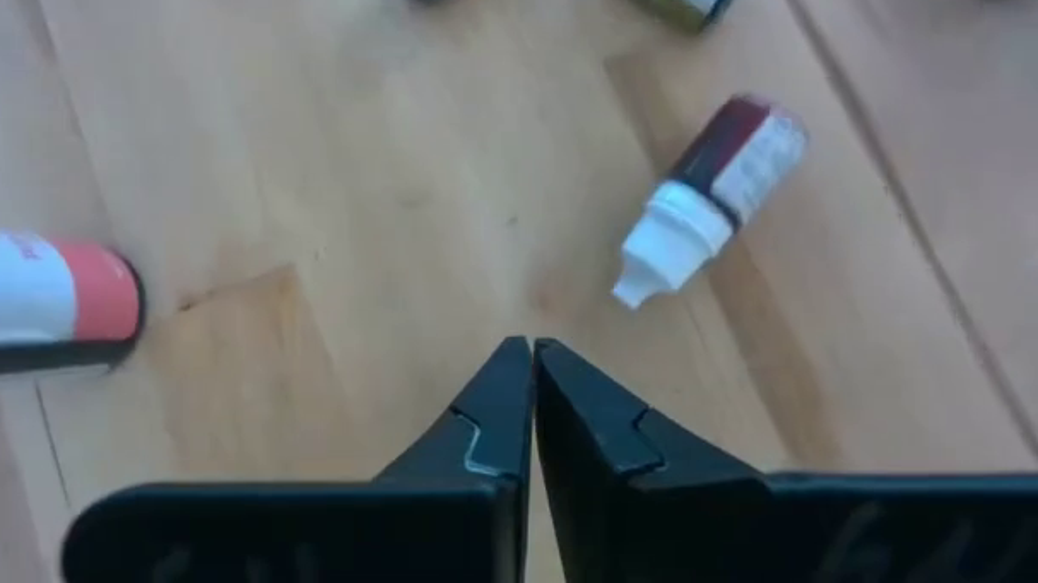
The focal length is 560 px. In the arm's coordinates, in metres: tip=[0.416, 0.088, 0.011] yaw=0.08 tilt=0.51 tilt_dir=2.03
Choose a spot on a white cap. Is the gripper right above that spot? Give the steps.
White cap: pixel (707, 206)
Spot straight below the gripper: (551, 364)
Offset right in the image ≈ 0.032 m
Offset up in the image ≈ 0.032 m
Image right, in the arm's axes = (cos(yaw), sin(yaw)) = (cos(0.08), sin(0.08)) = (0.997, 0.080)
Image up, in the arm's axes = (-sin(yaw), cos(yaw)) = (-0.080, 0.997)
Move = offset right * image right + offset up * image up = 0.032 * (0.997, 0.080) + 0.032 * (-0.080, 0.997) = (0.029, 0.034) m
New position = tip + move = (0.416, 0.088) + (0.029, 0.034) = (0.445, 0.122) m
Length of the move = sqrt(0.029^2 + 0.034^2) = 0.045 m
Lined up (within 0.02 m)? 0.045 >= 0.02, so no
